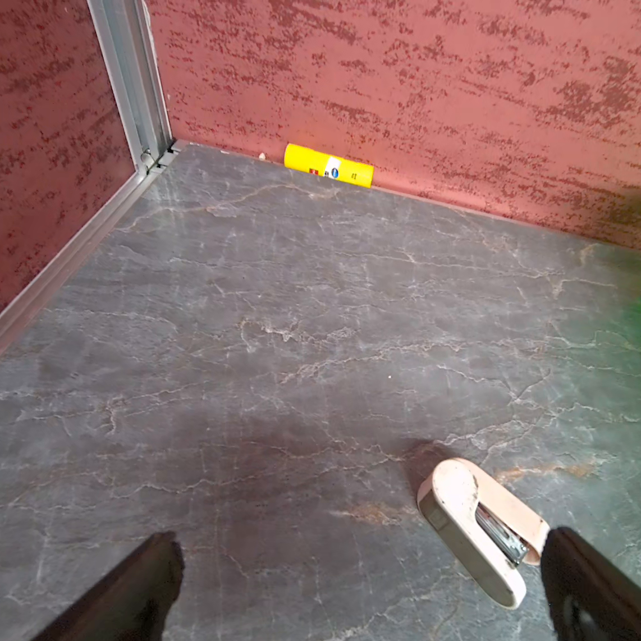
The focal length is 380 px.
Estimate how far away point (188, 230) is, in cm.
31.8
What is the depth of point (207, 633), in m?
0.17
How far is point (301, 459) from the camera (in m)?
0.22
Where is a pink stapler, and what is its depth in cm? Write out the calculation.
Location: (475, 528)
Edges: (458, 559), (511, 493)
Size in pixels = √((511 - 458)² + (559 - 493)²) = 85 px
Actual size ≈ 4.2 cm
Distance from the camera = focal length · actual size / size in pixels = 380 · 4.2 / 85 = 18.8 cm
